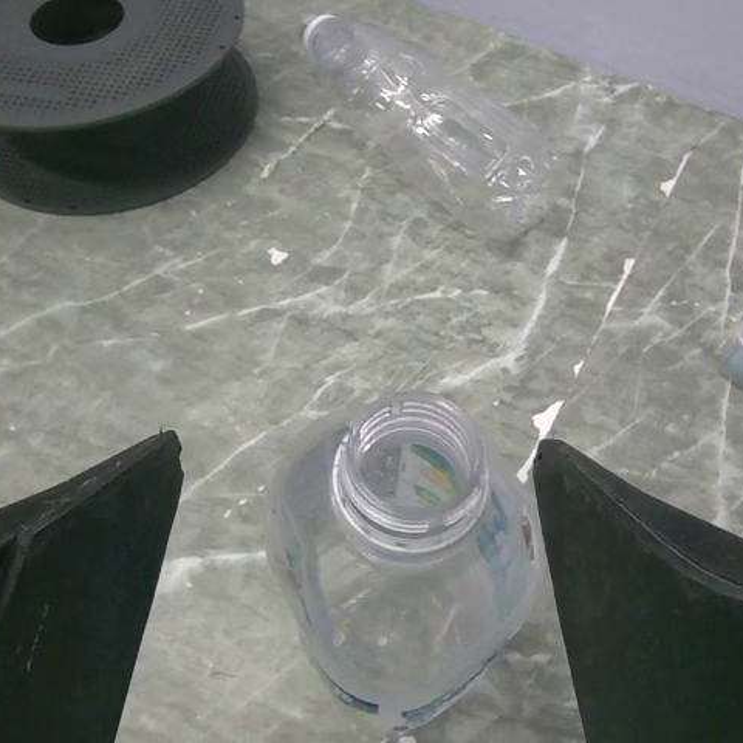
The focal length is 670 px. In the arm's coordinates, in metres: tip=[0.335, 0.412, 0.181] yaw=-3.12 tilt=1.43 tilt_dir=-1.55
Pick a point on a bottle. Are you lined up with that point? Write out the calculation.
Bottle: pixel (466, 150)
Going straight down, the gripper lands at: (354, 452)
Gap right in the picture ~ 0.052 m
Gap up in the picture ~ 0.238 m
Picture right, in the arm's axes = (cos(yaw), sin(yaw)) = (cos(-3.12), sin(-3.12)) = (-1.000, -0.022)
Picture up, in the arm's axes = (-sin(yaw), cos(yaw)) = (0.022, -1.000)
Move = gap right * picture right + gap up * picture up = 0.052 * (-1.000, -0.022) + 0.238 * (0.022, -1.000) = (-0.047, -0.239) m
Target = tip + move = (0.335, 0.412) + (-0.047, -0.239) = (0.288, 0.173) m
Length of the move = sqrt((-0.047)**2 + (-0.239)**2) = 0.244 m
Lined up (within 0.02 m)? 0.244 >= 0.02, so no
